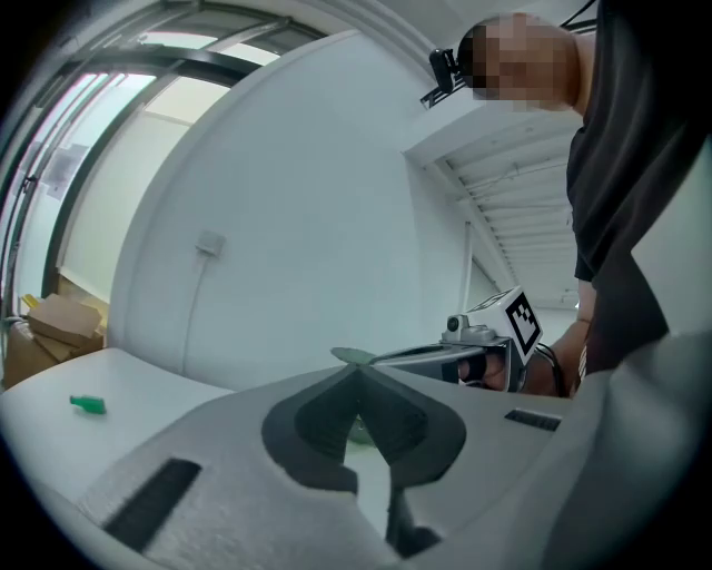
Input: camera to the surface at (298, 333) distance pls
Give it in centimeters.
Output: That's 71.6cm.
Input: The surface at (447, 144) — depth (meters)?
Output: About 0.895m from the camera.
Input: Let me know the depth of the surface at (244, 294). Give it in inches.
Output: About 23.6in.
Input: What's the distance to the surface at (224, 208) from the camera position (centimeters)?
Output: 54.6cm, roughly.
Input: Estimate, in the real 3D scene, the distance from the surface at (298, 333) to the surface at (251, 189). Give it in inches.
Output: approx 26.1in
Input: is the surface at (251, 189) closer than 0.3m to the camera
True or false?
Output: false
